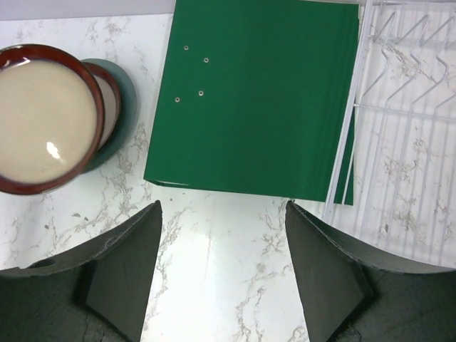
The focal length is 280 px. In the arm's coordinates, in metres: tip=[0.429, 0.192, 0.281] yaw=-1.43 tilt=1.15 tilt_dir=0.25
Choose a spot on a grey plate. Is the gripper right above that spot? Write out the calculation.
Grey plate: at (132, 107)
Spot straight below the gripper: (266, 234)
Error right in the picture ≈ -0.219 m
Error up in the picture ≈ 0.215 m
Picture right, in the arm's axes = (cos(yaw), sin(yaw)) = (cos(-1.43), sin(-1.43)) = (0.140, -0.990)
Picture up, in the arm's axes = (-sin(yaw), cos(yaw)) = (0.990, 0.140)
Move = error right × picture right + error up × picture up = -0.219 × (0.140, -0.990) + 0.215 × (0.990, 0.140) = (0.182, 0.247) m
Goal = tip + move = (0.429, 0.192) + (0.182, 0.247) = (0.611, 0.439) m
Length of the move = √(0.182² + 0.247²) = 0.307 m
Lined up (within 0.02 m)? 0.307 ≥ 0.02, so no
